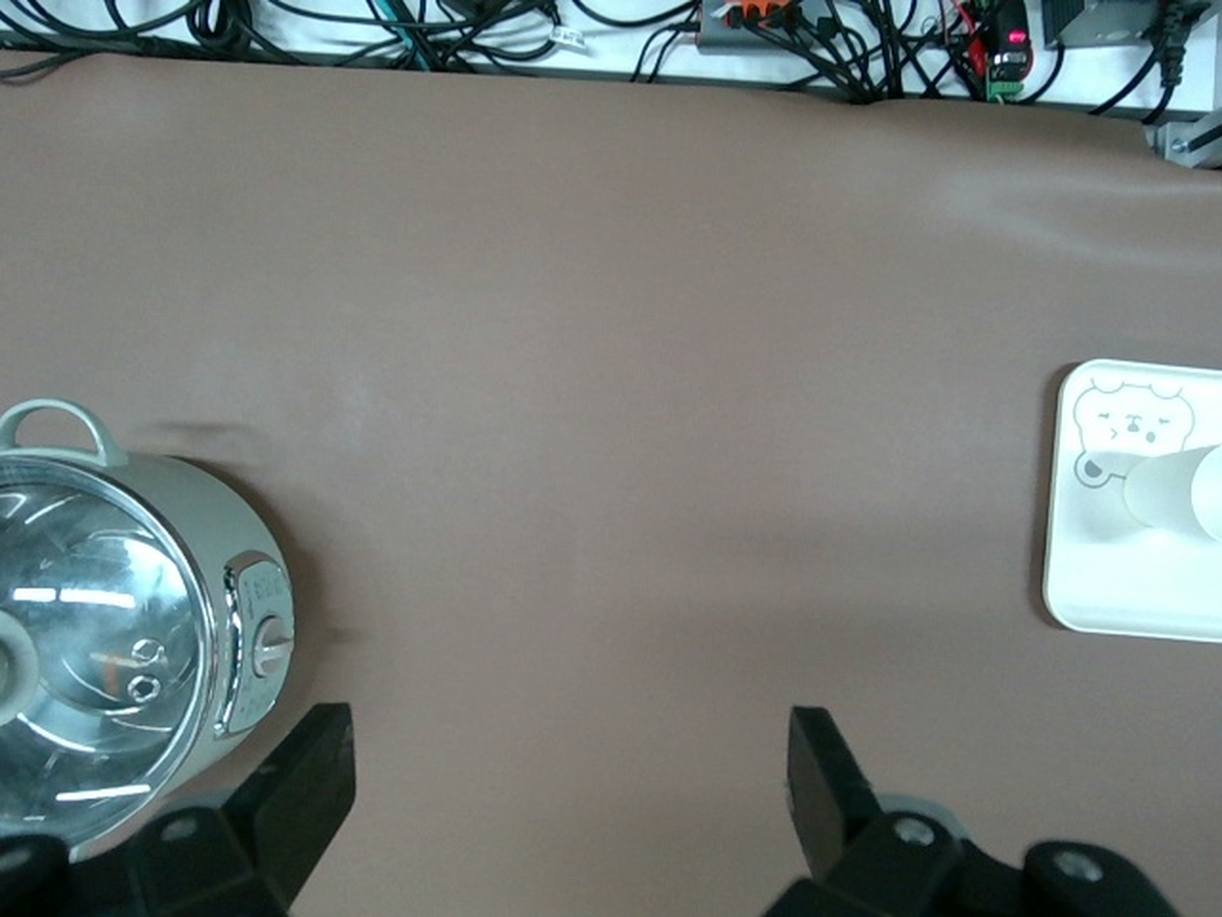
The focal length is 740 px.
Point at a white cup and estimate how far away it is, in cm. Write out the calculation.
Pixel: (1173, 491)
Opposite edges: (1173, 453), (1173, 530)
Apparent size = 530 - 453 = 77 px
Real size ~ 5.8 cm
Distance = focal length * real size / apparent size = 740 * 5.8 / 77 = 55.7 cm
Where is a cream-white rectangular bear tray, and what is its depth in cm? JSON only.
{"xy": [1117, 574], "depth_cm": 60.1}
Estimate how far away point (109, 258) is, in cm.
58.2
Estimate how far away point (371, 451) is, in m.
0.587
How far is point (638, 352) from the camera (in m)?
0.595
